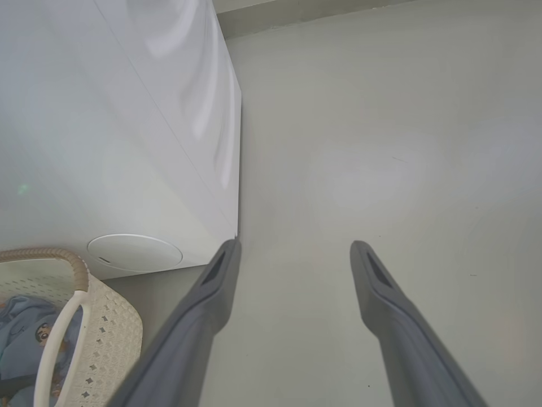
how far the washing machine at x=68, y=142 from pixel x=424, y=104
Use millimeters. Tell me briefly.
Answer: About 514 mm.
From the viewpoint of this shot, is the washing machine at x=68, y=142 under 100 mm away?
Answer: No
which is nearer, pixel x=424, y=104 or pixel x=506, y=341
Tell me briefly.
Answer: I'd say pixel x=506, y=341.
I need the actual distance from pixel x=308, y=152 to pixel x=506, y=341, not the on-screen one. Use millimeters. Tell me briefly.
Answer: About 374 mm, straight-line.
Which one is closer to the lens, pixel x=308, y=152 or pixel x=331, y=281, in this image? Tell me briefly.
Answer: Pixel x=331, y=281, by the look of it.
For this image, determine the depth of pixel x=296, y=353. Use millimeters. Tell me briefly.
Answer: Maybe 334 mm.
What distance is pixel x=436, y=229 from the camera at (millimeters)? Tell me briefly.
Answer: Close to 365 mm.
